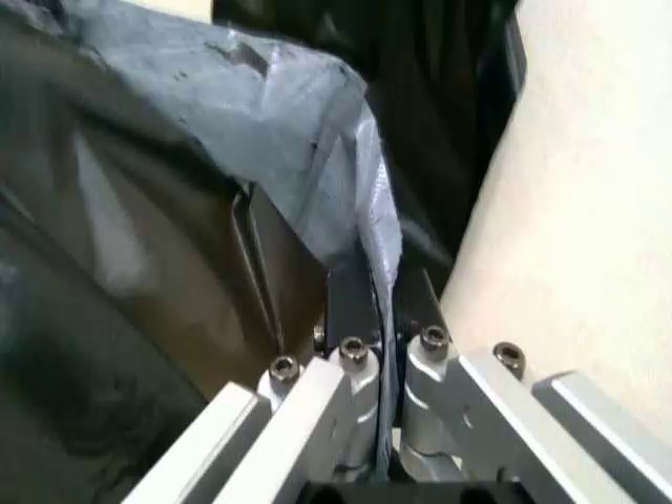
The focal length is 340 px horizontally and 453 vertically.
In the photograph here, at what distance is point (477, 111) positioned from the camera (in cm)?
25.3

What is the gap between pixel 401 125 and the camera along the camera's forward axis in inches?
11.84

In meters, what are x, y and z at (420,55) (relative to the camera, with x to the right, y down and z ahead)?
(0.068, -0.115, 0.259)

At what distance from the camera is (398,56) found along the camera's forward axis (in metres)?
0.270

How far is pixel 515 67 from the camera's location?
0.227 metres

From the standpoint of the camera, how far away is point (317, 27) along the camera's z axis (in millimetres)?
283

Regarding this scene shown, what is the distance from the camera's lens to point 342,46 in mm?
286

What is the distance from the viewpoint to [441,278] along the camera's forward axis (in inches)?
13.31

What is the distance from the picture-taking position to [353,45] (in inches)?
11.08

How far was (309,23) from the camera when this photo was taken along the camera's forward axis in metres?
0.287
